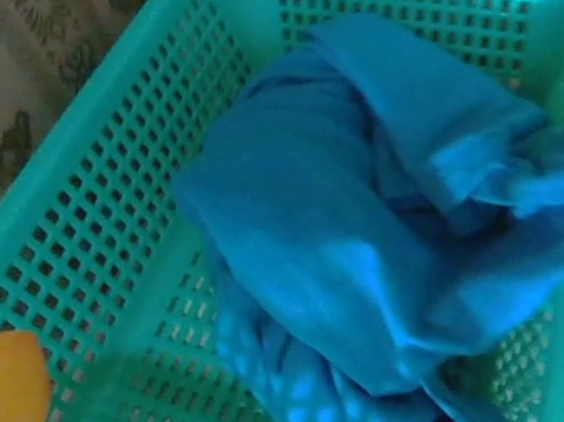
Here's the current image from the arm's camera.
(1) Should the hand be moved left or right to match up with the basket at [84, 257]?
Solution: left
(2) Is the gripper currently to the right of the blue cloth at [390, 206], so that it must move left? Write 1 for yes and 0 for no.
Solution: 0
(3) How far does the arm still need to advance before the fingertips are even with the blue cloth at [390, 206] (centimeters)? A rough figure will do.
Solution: 19
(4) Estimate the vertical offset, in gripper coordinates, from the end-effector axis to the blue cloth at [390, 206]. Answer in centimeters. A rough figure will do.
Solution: 10 down
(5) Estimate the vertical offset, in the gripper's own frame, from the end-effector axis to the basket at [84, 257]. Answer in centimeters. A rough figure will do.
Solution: 14 down
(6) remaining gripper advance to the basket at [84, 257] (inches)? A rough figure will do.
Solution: 8
